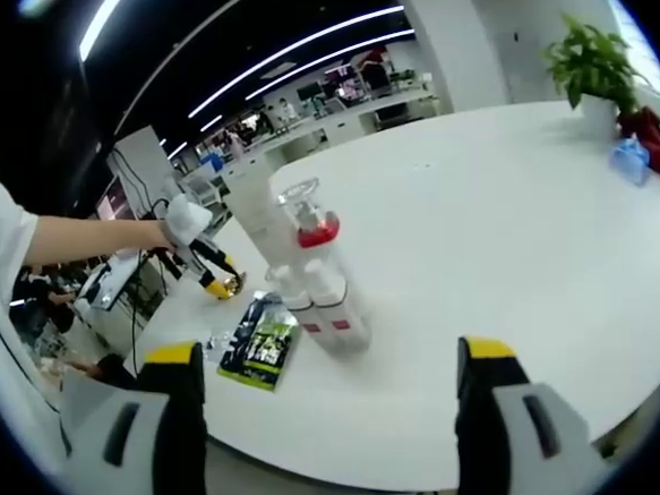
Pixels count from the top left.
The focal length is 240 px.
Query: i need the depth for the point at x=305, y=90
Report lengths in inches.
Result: 163.1 inches
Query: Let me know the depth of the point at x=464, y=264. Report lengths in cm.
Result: 26.2 centimetres
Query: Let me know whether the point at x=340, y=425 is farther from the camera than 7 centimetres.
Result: Yes
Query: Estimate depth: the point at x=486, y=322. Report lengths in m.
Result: 0.192 metres
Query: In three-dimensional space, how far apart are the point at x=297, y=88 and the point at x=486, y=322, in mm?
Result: 5524 millimetres
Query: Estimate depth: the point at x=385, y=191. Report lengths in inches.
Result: 19.6 inches
